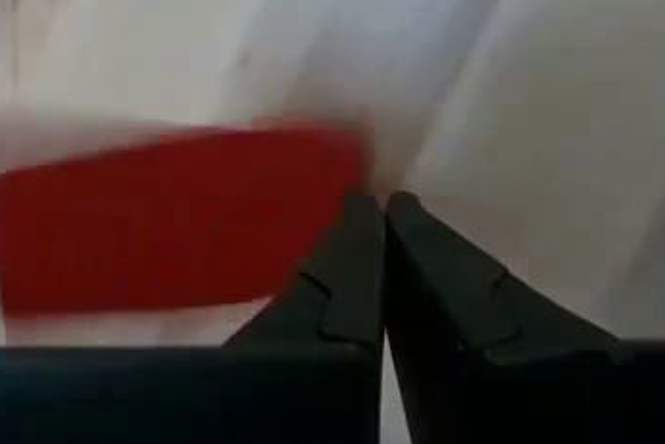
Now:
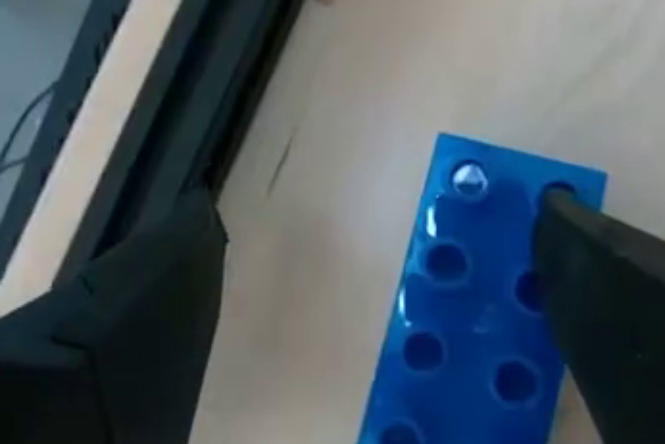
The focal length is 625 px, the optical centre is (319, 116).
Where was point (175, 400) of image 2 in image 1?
on the gripper
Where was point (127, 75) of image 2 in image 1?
out of view
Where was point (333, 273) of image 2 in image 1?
out of view
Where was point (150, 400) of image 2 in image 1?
on the gripper
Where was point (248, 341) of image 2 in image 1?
out of view
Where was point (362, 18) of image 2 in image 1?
out of view
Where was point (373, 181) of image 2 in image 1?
out of view
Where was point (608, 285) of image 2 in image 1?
on the gripper
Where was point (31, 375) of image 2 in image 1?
on the gripper
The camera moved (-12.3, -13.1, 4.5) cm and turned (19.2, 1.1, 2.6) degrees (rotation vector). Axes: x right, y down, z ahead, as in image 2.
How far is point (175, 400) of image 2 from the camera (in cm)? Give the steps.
Same point in image 1: it moves with the camera, so can't triangulate
Depth ~ 8.0 cm
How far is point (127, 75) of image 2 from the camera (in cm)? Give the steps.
Same point in image 1: out of view, so can't triangulate
Depth ~ 13.9 cm
